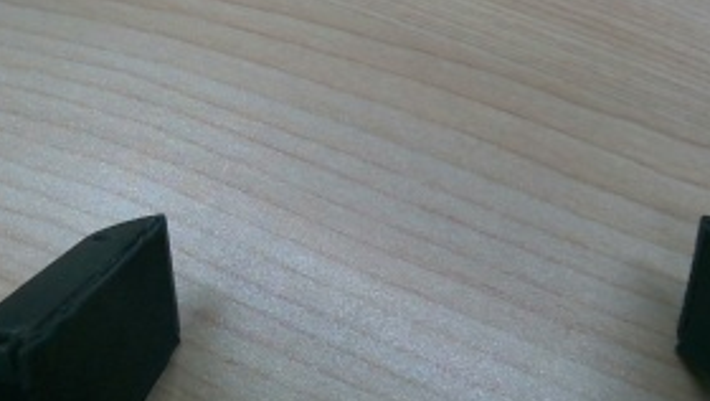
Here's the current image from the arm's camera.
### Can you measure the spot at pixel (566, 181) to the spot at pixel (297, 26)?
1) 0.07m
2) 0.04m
1)

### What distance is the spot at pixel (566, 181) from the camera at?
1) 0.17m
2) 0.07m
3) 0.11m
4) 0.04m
3)

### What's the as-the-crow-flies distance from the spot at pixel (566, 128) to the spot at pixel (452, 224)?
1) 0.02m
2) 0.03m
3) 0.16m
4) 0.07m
2)

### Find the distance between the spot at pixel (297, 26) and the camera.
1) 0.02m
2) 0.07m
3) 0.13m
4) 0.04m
3)

